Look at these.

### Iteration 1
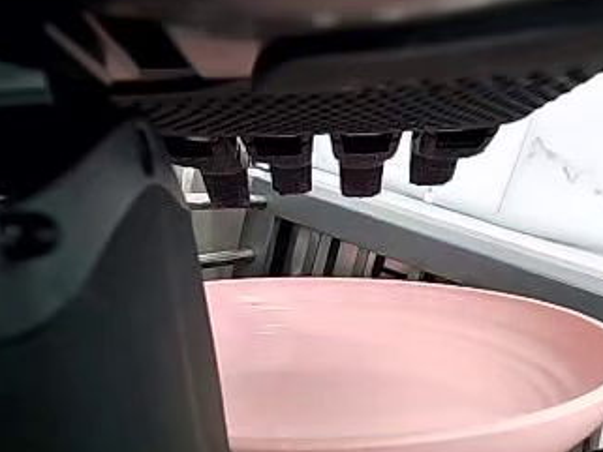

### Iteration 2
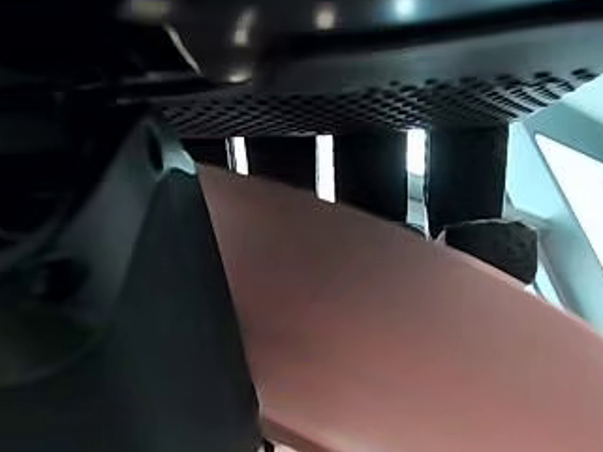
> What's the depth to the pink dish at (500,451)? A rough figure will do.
approximately 3in
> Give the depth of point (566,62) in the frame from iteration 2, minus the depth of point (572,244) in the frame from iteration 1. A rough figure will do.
-13in
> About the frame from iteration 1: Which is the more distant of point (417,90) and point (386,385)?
point (386,385)
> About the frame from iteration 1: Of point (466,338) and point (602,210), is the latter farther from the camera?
yes
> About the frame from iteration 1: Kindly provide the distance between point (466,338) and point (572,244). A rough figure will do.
approximately 8in
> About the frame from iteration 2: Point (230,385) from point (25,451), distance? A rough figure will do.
approximately 1in
